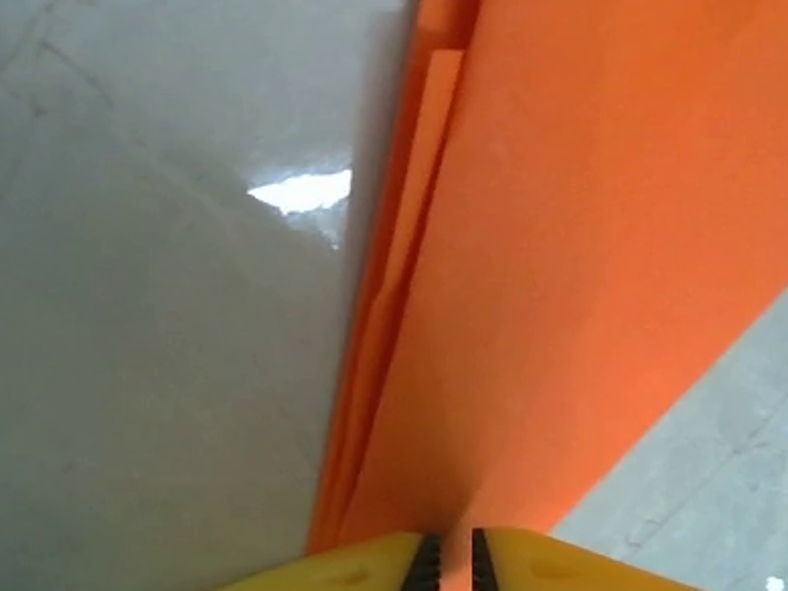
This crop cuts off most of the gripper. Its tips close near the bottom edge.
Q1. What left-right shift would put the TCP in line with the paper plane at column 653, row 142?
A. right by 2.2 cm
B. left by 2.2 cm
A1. A. right by 2.2 cm

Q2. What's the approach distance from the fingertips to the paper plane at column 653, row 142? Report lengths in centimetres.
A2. 1.5 cm

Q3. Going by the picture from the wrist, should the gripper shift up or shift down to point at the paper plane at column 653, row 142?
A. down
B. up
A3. B. up

